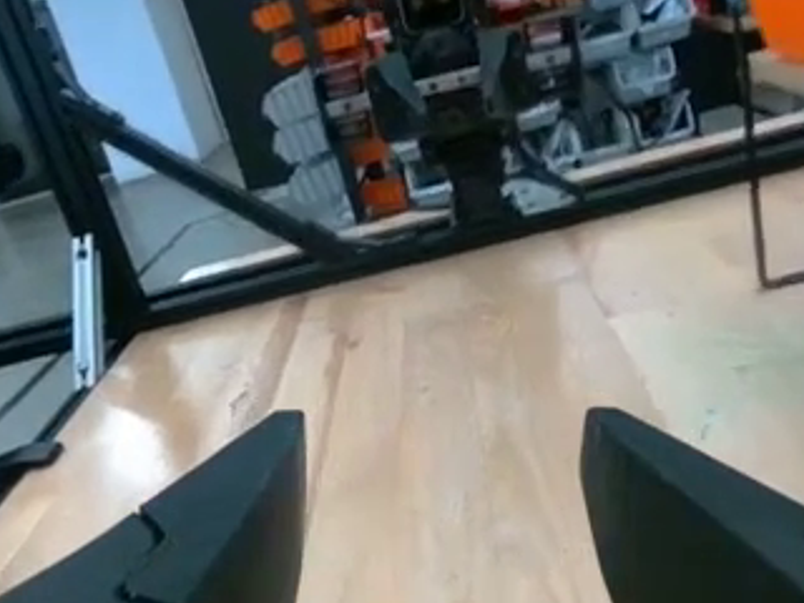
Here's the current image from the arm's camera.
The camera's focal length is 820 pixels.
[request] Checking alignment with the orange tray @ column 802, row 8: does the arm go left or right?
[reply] right
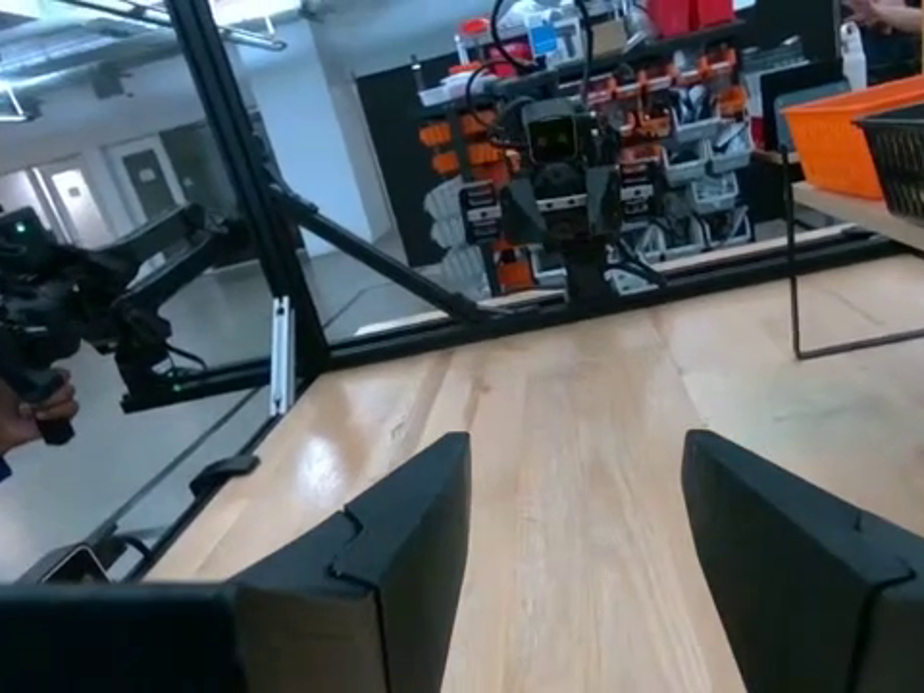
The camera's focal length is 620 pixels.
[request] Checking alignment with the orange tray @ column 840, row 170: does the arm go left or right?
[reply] right
